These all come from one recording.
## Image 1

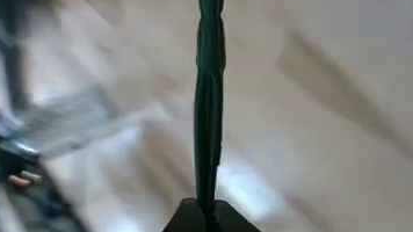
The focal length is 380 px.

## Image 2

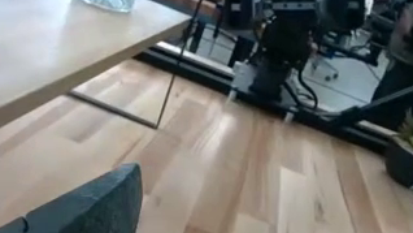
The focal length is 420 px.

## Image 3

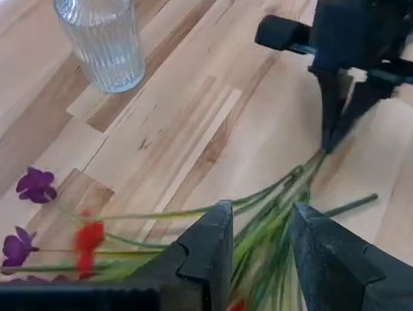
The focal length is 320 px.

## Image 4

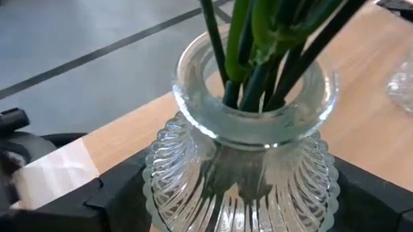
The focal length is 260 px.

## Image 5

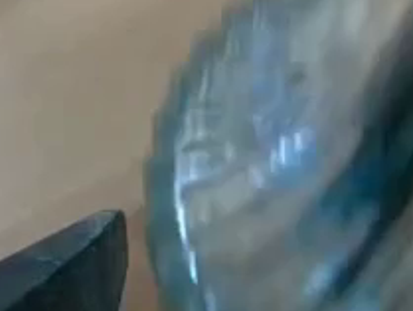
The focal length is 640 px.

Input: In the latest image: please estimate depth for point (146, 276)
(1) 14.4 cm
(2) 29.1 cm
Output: 1
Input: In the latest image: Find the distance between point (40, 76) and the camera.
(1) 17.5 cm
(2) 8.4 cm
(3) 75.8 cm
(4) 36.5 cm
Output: 1
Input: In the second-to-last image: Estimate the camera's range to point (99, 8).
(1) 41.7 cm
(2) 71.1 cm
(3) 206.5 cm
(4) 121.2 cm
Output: 3
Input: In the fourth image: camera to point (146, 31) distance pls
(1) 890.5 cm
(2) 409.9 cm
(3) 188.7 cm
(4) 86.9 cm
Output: 3
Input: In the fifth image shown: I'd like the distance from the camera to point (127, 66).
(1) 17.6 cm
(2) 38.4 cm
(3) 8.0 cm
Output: 1
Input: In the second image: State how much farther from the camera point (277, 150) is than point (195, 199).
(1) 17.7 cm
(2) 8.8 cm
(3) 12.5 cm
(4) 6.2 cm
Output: 1
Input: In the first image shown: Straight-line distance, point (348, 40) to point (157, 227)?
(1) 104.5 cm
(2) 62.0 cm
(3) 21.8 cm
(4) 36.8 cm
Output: 4
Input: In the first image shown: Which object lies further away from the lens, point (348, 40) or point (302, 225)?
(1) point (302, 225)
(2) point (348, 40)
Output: 1
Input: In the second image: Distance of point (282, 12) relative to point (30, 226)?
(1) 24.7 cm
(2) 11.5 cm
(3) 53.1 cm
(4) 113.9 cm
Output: 3
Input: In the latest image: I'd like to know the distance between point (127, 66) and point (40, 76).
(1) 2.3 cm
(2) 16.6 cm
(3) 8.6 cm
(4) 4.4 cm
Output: 1
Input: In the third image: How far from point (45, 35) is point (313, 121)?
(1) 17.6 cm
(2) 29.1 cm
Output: 2
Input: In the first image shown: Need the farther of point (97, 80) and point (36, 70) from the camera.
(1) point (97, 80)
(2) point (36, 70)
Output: 2
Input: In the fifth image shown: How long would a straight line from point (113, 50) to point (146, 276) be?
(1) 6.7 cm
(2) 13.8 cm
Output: 1
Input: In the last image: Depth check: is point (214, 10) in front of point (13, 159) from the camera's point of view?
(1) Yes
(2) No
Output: 2
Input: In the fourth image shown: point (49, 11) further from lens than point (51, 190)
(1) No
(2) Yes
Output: 2
